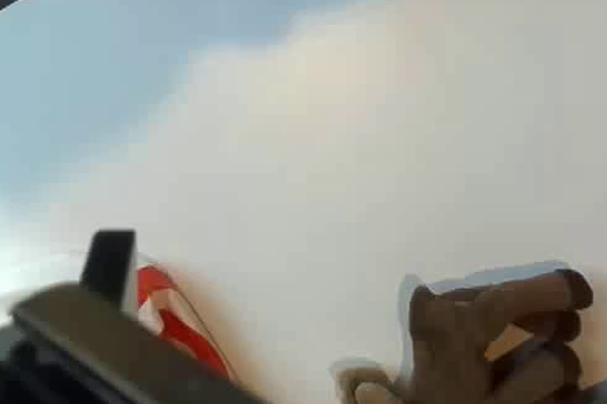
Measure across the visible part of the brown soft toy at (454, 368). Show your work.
Actual span ≈ 15.7 cm
Opposite edges: (338, 383), (574, 354)
Apparent span = √((574 − 338)² + (383 − 354)²) = 238 px
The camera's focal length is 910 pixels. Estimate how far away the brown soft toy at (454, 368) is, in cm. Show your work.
Depth = focal length × actual span / apparent span = 910 × 15.7 / 238 = 60.0 cm
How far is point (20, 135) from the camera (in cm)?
63.3
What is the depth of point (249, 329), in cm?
65.1
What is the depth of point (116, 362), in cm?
10.6
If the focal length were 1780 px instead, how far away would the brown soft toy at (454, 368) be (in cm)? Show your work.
Depth = focal length × actual span / apparent span = 1780 × 15.7 / 238 = 117.4 cm
